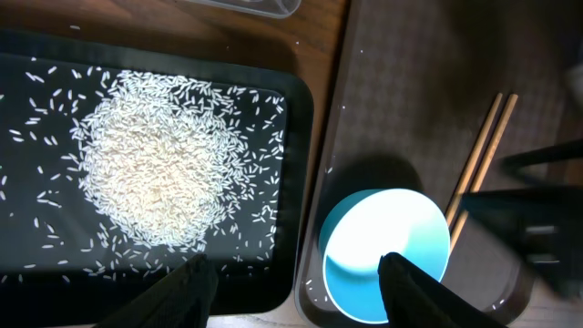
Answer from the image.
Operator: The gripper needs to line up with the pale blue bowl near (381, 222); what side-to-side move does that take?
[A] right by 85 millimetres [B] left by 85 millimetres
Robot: [A] right by 85 millimetres
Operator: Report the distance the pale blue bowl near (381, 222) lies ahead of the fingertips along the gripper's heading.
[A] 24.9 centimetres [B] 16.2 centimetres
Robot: [B] 16.2 centimetres
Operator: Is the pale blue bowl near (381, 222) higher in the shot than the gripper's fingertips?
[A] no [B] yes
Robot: [B] yes
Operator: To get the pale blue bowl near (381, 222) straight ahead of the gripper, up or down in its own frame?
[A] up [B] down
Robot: [B] down
